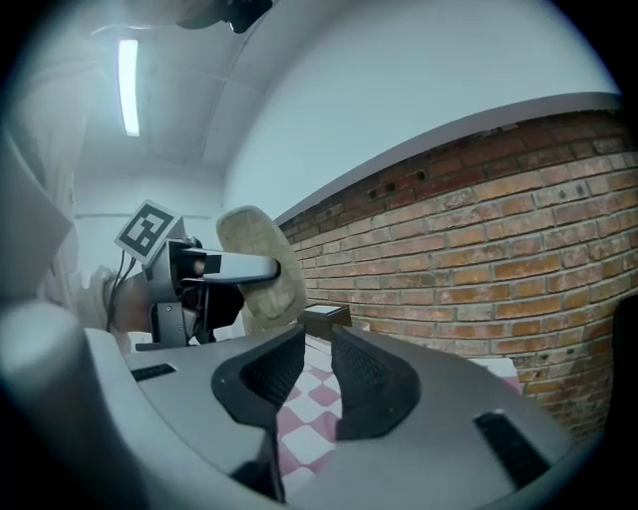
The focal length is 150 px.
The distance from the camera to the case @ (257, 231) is 17.1 cm.
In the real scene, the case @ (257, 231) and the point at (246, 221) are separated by 1.9 cm, point to point.
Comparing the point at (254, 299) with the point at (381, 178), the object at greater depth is the point at (381, 178).
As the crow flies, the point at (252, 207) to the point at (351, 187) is 56.3 cm.
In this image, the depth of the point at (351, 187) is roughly 63.7 cm.
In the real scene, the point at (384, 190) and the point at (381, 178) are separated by 5.3 cm, point to point.
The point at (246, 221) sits 17.0 cm from the camera.
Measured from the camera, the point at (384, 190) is 52.9 cm away.
